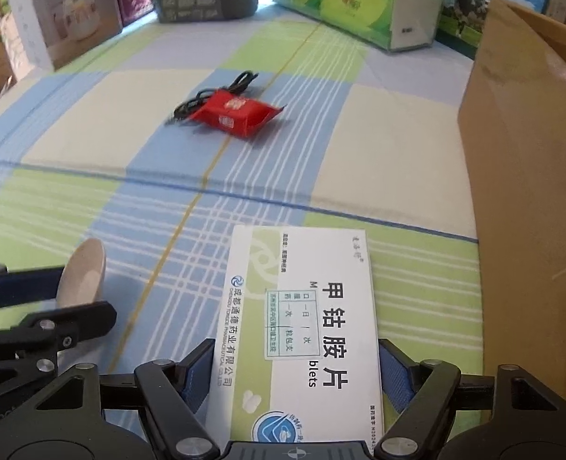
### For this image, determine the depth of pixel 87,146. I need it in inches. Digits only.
10.8

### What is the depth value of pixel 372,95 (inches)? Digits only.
12.1

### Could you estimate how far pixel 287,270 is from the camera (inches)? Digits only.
5.9

